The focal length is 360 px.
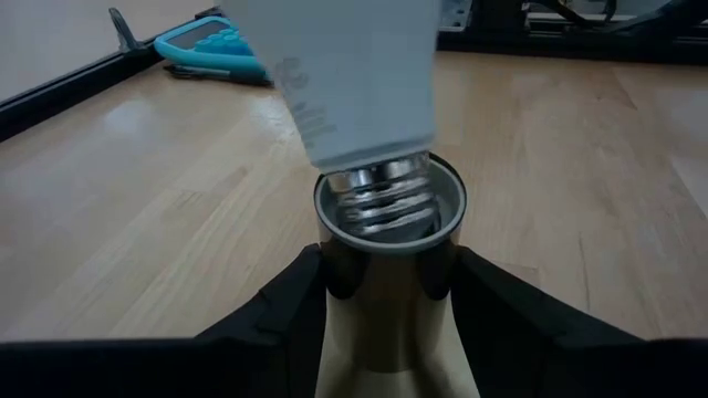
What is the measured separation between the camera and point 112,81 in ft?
1.249

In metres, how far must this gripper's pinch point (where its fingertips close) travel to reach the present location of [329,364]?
0.049

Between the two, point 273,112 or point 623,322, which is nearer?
point 623,322

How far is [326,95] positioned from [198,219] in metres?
0.171

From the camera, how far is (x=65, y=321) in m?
0.166

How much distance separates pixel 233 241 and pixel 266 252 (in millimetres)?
22

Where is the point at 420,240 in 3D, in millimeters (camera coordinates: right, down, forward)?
(15, 9, 83)

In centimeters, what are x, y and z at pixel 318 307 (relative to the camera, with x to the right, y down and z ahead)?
(-0.9, 2.4, 8.0)

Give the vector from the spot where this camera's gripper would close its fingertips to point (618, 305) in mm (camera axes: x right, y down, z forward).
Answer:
(105, 26, 46)

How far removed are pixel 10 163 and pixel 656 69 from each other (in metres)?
0.561

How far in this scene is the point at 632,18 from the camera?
36.3 cm

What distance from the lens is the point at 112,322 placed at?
0.165m

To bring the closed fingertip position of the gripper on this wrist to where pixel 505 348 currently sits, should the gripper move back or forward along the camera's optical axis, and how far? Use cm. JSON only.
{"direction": "back", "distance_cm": 3.7}

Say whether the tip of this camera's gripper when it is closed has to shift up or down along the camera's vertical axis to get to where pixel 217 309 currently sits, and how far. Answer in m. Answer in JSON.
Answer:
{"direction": "down", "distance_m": 0.031}

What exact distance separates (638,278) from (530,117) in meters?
0.156

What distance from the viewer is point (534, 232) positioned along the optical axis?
19.0cm

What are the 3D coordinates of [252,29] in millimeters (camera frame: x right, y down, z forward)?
(-20, -33, 67)

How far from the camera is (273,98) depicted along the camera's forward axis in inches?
13.33

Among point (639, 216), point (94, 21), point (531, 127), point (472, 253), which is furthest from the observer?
point (94, 21)

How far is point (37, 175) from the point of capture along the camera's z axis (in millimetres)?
259

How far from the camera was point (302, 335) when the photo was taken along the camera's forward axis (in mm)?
71

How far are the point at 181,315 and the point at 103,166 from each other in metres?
0.165

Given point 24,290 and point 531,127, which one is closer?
point 24,290

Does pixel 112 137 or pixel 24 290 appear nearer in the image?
pixel 24 290

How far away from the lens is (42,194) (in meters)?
0.241

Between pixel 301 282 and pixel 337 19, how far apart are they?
0.054 meters

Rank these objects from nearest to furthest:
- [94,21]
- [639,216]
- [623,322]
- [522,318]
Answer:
[522,318] < [623,322] < [639,216] < [94,21]
